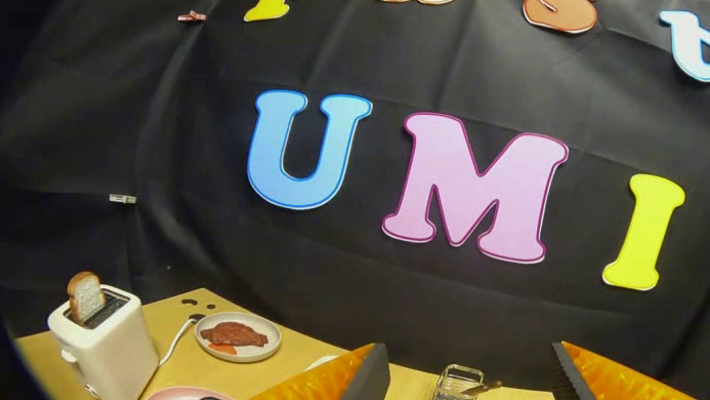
Operator: how much farther is the spot at pixel (219,62) compared to the spot at pixel (682,269)
In centimetres, please. Digits only.
Robot: 48.3
Operator: how much farther is the spot at pixel (260,51) compared to the spot at pixel (543,137)
In centimetres, please. Digits only.
Robot: 28.8
Operator: How far off is the spot at pixel (667,320) from whoever took this picture, in centimetres? Digits only.
Robot: 49.2
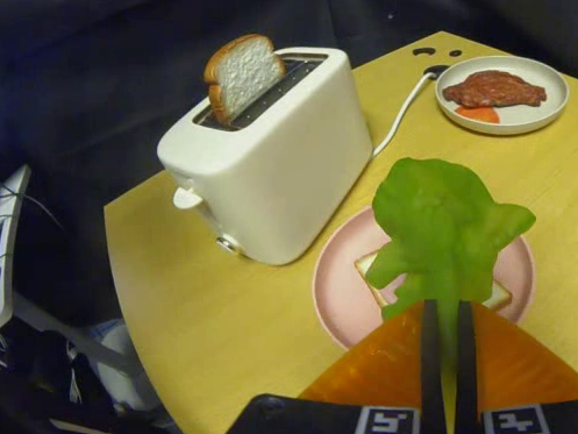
Operator: how much farther is the spot at pixel (452,99) compared to the spot at pixel (272,298)
In centimetres, please. Digits only.
Robot: 9.8
Operator: how much farther is the spot at pixel (162,229) compared to the pink plate seen at (339,291)
In centimetres, please. Digits only.
Robot: 19.0
Operator: How far off is the spot at pixel (145,165) from whoever took this picture, in centimetres? Digits only.
Robot: 100.4
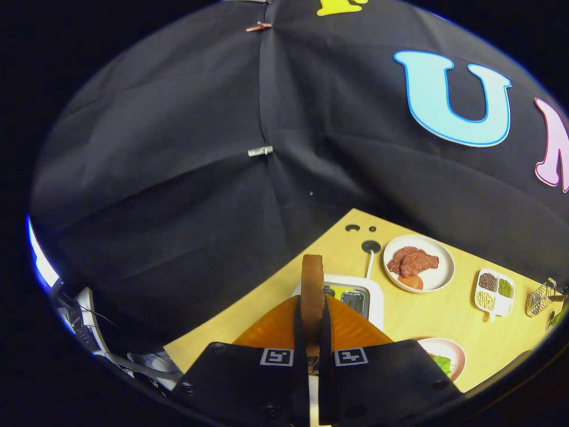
Operator: how much farther is the toaster seen at (365,296) compared to the bread slice seen at (312,290)
In centimetres, please. Digits only.
Robot: 9.2
Operator: How far off is the spot at pixel (245,98) from whoever took this picture, in centimetres? Digits only.
Robot: 59.1
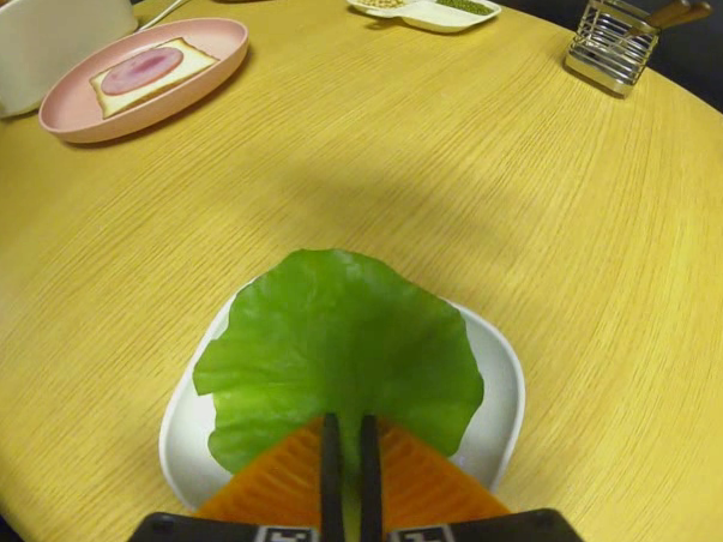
Operator: how much farther is the pink plate seen at (76,110) compared to the spot at pixel (568,505)
In centimetres, please. Digits only.
Robot: 13.3
Operator: How far off is the spot at pixel (255,437) from whoever took this picture, in centimetres? Digits only.
Robot: 13.8
